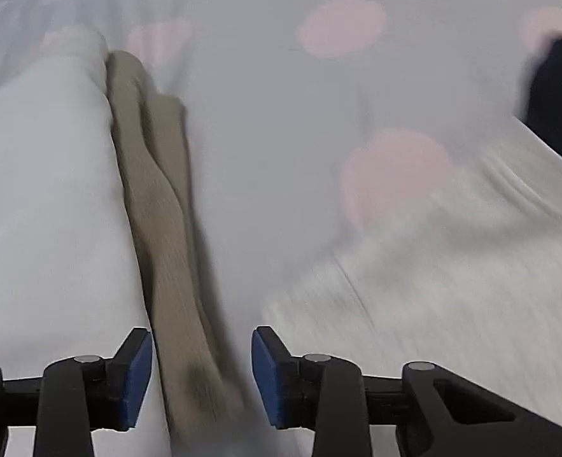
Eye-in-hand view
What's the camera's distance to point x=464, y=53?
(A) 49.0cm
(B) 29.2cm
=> (B) 29.2cm
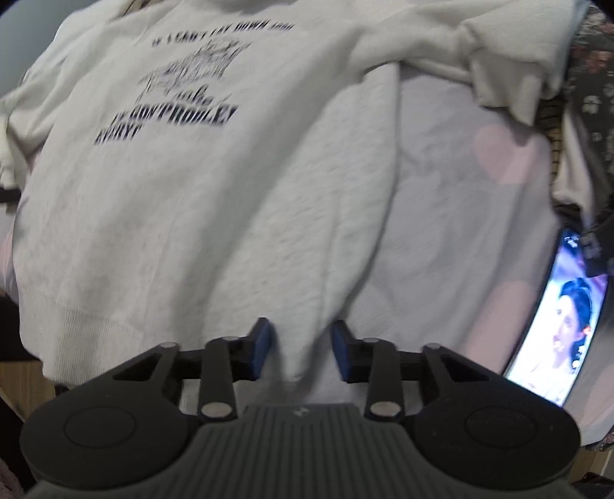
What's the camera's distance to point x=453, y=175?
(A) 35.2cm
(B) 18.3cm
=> (B) 18.3cm
